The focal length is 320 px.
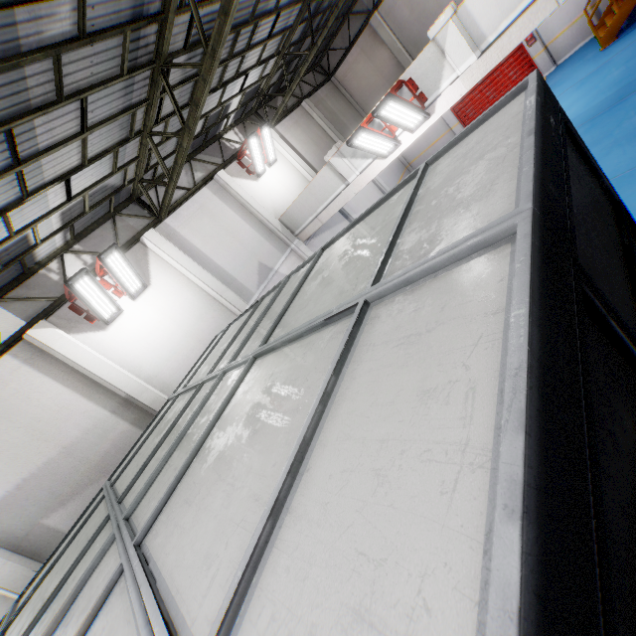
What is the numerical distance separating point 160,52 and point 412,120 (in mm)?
5935

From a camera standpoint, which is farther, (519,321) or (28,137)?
(28,137)

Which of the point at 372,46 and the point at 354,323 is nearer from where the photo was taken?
the point at 354,323

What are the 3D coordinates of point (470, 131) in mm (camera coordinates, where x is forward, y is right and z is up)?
(2885, 1384, 1690)

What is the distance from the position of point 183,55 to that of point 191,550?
934 centimetres

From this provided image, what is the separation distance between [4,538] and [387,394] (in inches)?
381

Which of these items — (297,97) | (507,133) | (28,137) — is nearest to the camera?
(507,133)

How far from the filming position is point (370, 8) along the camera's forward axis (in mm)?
16125

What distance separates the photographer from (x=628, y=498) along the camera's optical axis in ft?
3.72

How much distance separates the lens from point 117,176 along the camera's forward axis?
872 centimetres

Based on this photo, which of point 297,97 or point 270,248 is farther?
point 297,97

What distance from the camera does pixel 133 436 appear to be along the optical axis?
843 centimetres

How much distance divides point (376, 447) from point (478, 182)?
181 cm

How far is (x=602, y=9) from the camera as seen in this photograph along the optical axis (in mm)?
13289

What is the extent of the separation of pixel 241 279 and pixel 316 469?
1081 cm

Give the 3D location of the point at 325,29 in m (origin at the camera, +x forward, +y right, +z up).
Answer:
(11.26, 0.26, 10.22)

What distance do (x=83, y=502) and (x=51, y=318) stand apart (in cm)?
460

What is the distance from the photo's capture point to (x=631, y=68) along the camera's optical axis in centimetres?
1004

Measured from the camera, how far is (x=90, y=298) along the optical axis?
8.15 meters

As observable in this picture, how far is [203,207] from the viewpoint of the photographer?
11641 millimetres

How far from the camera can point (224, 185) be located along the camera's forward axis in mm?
12273

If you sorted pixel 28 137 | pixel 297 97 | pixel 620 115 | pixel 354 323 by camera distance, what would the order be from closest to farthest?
pixel 354 323, pixel 28 137, pixel 620 115, pixel 297 97

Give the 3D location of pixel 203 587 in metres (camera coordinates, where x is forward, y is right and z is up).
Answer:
(1.49, -0.54, -1.27)
